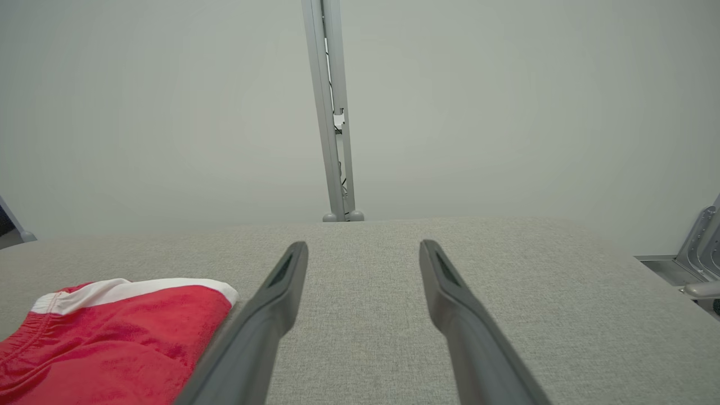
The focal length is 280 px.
Operator: Distance of pixel (535,334) from the lens?
Robot: approximately 9.3 inches
Operator: Distance of the garment at (107,343) from the lens?
Robot: approximately 7.8 inches
Operator: Distance of pixel (111,64) from the lens?
Robot: approximately 23.7 inches
